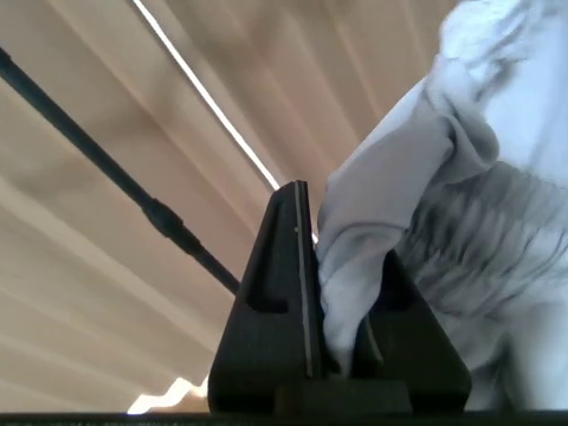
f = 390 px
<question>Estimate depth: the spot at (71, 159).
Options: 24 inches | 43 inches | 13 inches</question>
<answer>24 inches</answer>
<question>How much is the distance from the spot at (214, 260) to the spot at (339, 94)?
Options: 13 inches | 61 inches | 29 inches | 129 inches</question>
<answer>13 inches</answer>
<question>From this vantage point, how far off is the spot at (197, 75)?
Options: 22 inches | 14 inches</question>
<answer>22 inches</answer>
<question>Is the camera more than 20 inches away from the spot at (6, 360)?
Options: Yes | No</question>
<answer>Yes</answer>
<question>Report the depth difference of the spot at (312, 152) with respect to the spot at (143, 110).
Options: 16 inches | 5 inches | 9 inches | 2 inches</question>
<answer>5 inches</answer>
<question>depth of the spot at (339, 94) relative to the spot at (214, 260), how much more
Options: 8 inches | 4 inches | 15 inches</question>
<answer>4 inches</answer>
